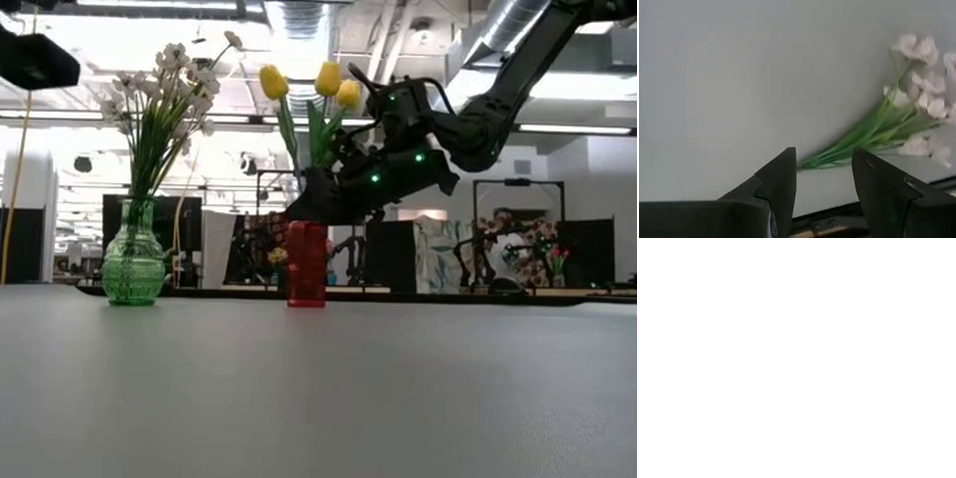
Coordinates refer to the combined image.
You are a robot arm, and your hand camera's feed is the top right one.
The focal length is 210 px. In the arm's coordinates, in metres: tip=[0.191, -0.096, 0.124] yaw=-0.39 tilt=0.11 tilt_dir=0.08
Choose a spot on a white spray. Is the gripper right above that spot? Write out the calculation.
White spray: pixel (908, 115)
Where the gripper would land: (802, 103)
Gap right in the picture ≈ 0.112 m
Gap up in the picture ≈ -0.011 m
Picture right, in the arm's axes = (cos(yaw), sin(yaw)) = (cos(-0.39), sin(-0.39)) = (0.925, -0.380)
Picture up, in the arm's axes = (-sin(yaw), cos(yaw)) = (0.380, 0.925)
Move = gap right * picture right + gap up * picture up = 0.112 * (0.925, -0.380) + (-0.011) * (0.380, 0.925) = (0.099, -0.053) m
Target = tip + move = (0.191, -0.096) + (0.099, -0.053) = (0.290, -0.149) m
Distance to move = sqrt(0.099^2 + (-0.053)^2) = 0.112 m
Lined up (within 0.02 m)? 0.112 >= 0.02, so no
